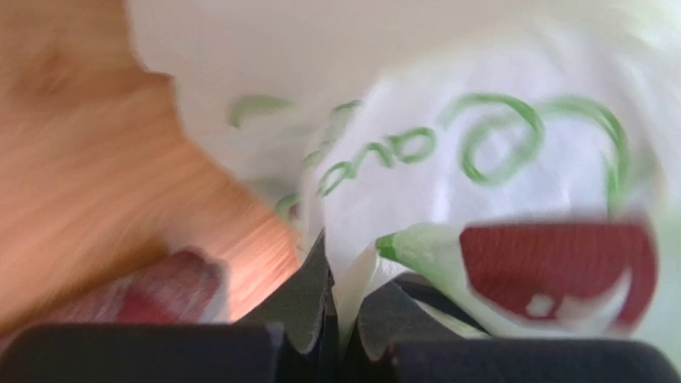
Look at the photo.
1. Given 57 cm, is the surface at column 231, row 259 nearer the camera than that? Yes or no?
Yes.
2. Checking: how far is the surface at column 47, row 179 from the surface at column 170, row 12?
98 mm.
